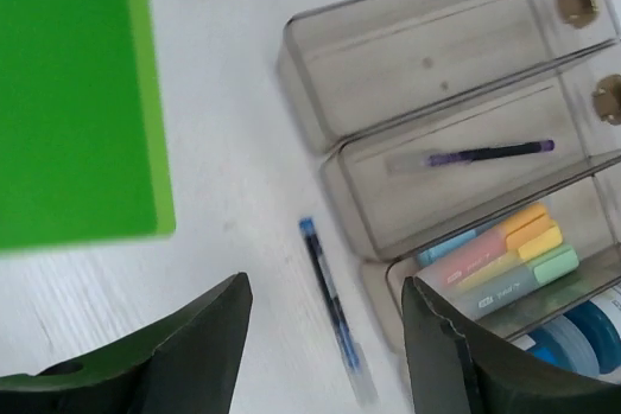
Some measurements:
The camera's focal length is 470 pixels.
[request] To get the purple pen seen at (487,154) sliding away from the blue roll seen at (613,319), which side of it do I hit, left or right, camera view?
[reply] right
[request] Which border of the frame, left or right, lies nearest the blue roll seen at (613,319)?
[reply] right
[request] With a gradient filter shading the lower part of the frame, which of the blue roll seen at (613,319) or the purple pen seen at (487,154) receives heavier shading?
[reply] the blue roll
